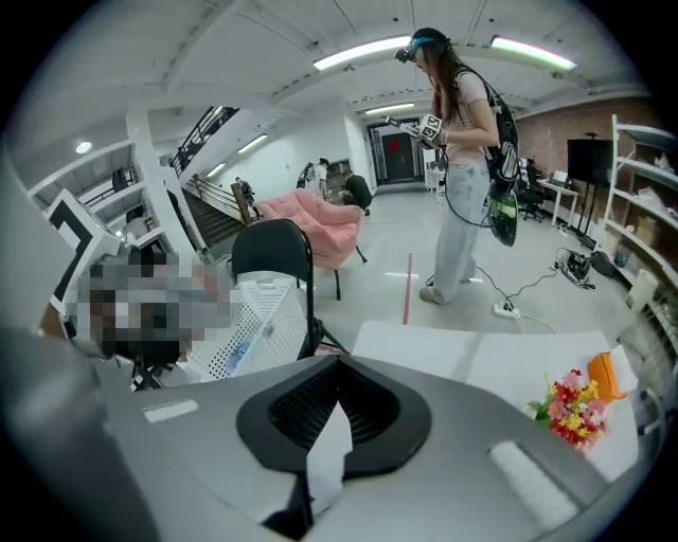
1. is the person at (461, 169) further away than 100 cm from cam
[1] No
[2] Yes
1
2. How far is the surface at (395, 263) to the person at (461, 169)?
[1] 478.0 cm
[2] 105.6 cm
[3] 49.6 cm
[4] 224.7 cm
2
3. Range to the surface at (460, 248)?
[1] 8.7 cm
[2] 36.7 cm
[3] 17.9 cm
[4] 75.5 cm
4
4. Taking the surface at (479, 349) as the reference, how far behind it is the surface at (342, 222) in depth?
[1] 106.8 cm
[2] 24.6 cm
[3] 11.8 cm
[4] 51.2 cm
1
